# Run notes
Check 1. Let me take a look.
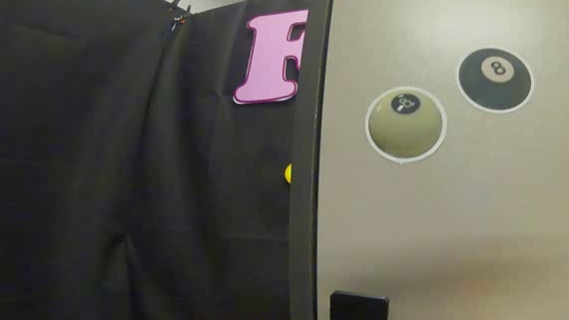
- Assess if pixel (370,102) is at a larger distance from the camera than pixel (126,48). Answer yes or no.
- No
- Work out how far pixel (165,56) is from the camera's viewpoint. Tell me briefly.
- Somewhere near 90.5 cm.
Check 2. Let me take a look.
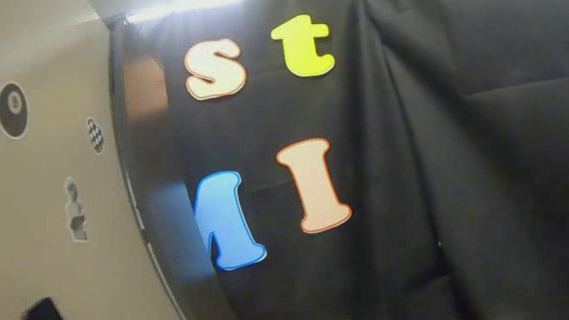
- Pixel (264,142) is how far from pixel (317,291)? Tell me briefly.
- Estimated: 20.1 cm.
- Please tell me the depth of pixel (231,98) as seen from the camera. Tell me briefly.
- 35.0 cm.
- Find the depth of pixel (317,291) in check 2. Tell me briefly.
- Looks like 33.8 cm.
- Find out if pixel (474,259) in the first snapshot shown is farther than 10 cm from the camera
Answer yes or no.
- Yes
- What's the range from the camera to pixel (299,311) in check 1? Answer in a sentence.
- It's roughly 17.4 cm from the lens.
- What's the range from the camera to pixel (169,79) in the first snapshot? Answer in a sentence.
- Its depth is about 87.8 cm.
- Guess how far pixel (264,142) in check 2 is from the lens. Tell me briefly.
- Depth: 35.1 cm.
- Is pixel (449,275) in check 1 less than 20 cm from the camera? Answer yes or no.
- Yes
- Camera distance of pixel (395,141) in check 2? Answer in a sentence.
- That's 37.3 cm.
